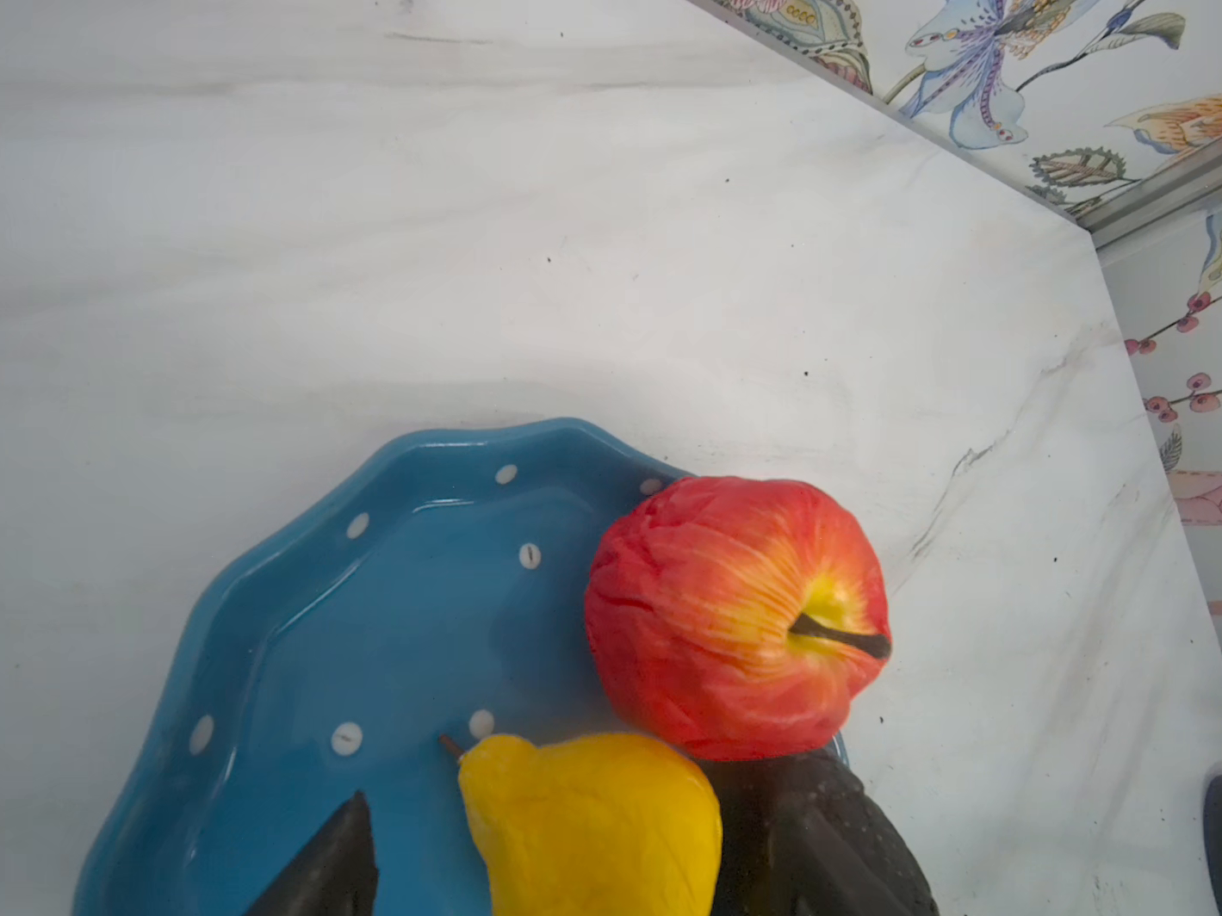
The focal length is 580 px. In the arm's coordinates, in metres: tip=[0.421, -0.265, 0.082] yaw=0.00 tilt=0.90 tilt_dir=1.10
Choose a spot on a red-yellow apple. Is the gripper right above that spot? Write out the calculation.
Red-yellow apple: at (724, 616)
Going straight down, the gripper lands at: (517, 808)
Error right in the image ≈ 0.032 m
Error up in the image ≈ 0.034 m
Image right, in the arm's axes = (cos(yaw), sin(yaw)) = (cos(0.00), sin(0.00)) = (1.000, 0.000)
Image up, in the arm's axes = (-sin(yaw), cos(yaw)) = (0.000, 1.000)
Move = error right × image right + error up × image up = 0.032 × (1.000, 0.000) + 0.034 × (0.000, 1.000) = (0.032, 0.034) m
Target = tip + move = (0.421, -0.265) + (0.032, 0.034) = (0.453, -0.231) m
Length of the move = √(0.032² + 0.034²) = 0.047 m
Lined up (within 0.02 m)? 0.047 ≥ 0.02, so no
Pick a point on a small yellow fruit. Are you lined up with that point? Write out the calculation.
Small yellow fruit: at (589, 876)
Going straight down, the gripper lands at: (517, 808)
Error right in the image ≈ 0.009 m
Error up in the image ≈ -0.009 m
Image right, in the arm's axes = (cos(yaw), sin(yaw)) = (cos(0.00), sin(0.00)) = (1.000, 0.000)
Image up, in the arm's axes = (-sin(yaw), cos(yaw)) = (0.000, 1.000)
Move = error right × image right + error up × image up = 0.009 × (1.000, 0.000) + (-0.009) × (0.000, 1.000) = (0.009, -0.009) m
Target = tip + move = (0.421, -0.265) + (0.009, -0.009) = (0.430, -0.274) m
Length of the move = √(0.009² + (-0.009)²) = 0.013 m
Lined up (within 0.02 m)? 0.013 < 0.02, so yes
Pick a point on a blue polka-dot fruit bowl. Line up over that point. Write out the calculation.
Blue polka-dot fruit bowl: at (294, 644)
Going straight down, the gripper lands at: (517, 808)
Error right in the image ≈ -0.042 m
Error up in the image ≈ 0.031 m
Image right, in the arm's axes = (cos(yaw), sin(yaw)) = (cos(0.00), sin(0.00)) = (1.000, 0.000)
Image up, in the arm's axes = (-sin(yaw), cos(yaw)) = (0.000, 1.000)
Move = error right × image right + error up × image up = -0.042 × (1.000, 0.000) + 0.031 × (0.000, 1.000) = (-0.042, 0.031) m
Target = tip + move = (0.421, -0.265) + (-0.042, 0.031) = (0.379, -0.234) m
Length of the move = √((-0.042)² + 0.031²) = 0.052 m
Lined up before moving (within 0.02 m)? 0.052 ≥ 0.02, so no
